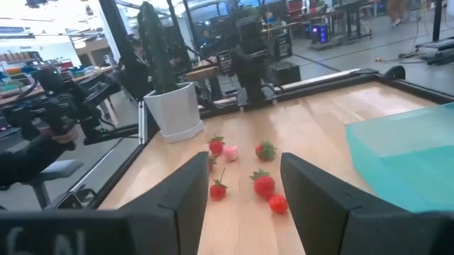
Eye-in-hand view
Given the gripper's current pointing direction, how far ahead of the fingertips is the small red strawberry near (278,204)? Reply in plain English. Projected onto the approach axis, the distance from the fingertips to the small red strawberry near (278,204) comes to 15.8 cm.
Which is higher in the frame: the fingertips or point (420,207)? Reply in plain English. The fingertips are higher in the frame.
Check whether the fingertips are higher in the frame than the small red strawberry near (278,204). Yes.
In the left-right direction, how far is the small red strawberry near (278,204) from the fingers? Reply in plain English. The off-center distance of the small red strawberry near (278,204) from the gripper centerline is 5.9 cm to the right.
